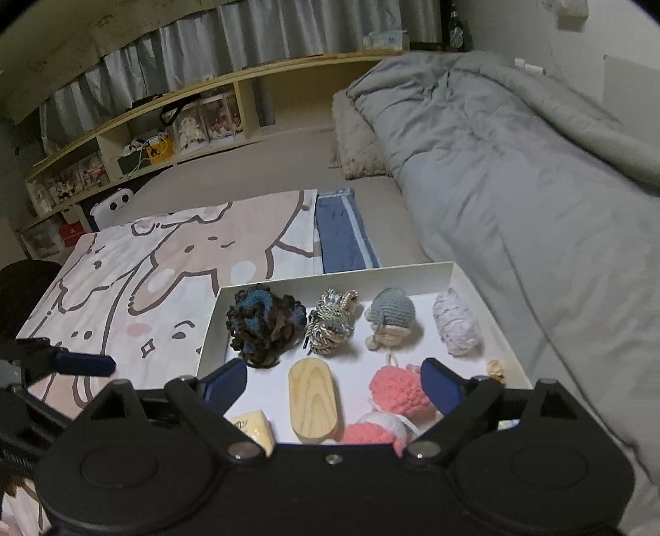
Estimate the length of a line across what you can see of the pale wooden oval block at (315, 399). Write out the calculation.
Real span ≈ 4.3 cm
Endpoints: (289, 401), (335, 398)
Apparent span = √((335 − 289)² + (401 − 398)²) = 46 px
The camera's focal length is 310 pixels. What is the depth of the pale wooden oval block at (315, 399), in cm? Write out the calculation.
Depth = focal length × real span ÷ apparent span = 310 × 4.3 ÷ 46 = 29.0 cm
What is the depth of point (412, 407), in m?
0.249
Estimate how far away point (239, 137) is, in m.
1.090
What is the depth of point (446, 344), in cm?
32.9
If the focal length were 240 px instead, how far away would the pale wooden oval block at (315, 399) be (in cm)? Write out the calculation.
Depth = focal length × real span ÷ apparent span = 240 × 4.3 ÷ 46 = 22.4 cm
